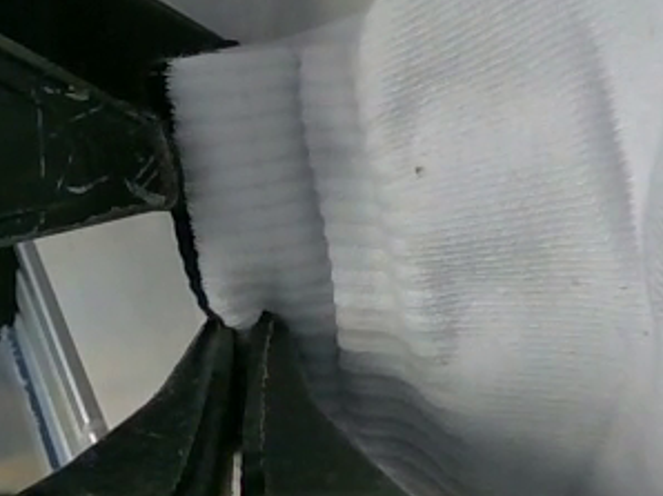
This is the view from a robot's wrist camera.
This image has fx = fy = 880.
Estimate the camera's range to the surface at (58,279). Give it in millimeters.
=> 343 millimeters.
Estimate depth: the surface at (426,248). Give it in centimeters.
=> 11.6 centimeters.
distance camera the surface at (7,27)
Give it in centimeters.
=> 16.7 centimeters.
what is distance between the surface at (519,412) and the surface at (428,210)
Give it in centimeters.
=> 2.8 centimeters.
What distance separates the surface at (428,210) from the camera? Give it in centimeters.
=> 11.4 centimeters.
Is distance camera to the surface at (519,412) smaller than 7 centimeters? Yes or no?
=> No.
